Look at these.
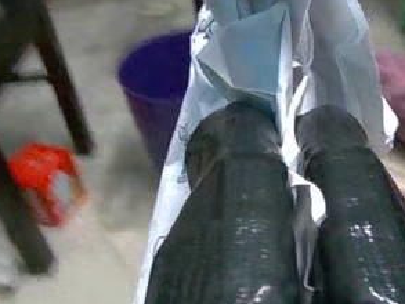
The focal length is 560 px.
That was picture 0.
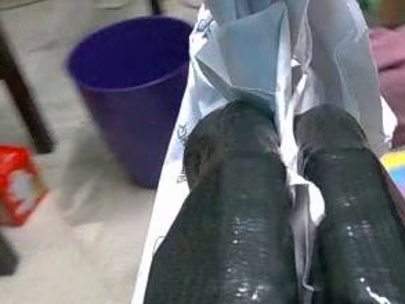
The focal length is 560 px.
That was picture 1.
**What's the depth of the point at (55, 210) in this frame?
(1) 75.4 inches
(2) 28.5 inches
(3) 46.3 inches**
(3)

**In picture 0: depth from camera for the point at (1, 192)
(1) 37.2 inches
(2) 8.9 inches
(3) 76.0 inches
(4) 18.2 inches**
(1)

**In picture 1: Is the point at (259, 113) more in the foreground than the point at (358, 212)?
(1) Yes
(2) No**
(2)

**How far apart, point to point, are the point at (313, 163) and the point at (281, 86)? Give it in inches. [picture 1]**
0.9 inches

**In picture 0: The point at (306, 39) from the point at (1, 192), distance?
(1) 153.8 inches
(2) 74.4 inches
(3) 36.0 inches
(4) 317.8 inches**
(3)

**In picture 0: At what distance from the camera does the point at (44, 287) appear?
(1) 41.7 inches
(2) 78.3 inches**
(1)

